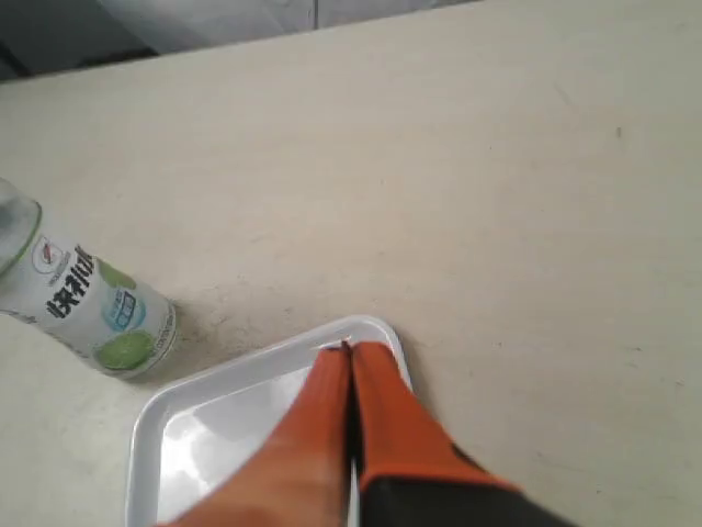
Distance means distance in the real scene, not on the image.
Distance (the spot at <430, 460>, the spot at <114, 123>)	25.9 inches
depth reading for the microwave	Not found
bottle (x, y)	<87, 313>
pixel of the tray	<208, 423>
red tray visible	No
farther from camera (the spot at <227, 20> vs the spot at <668, 435>)	The spot at <227, 20>
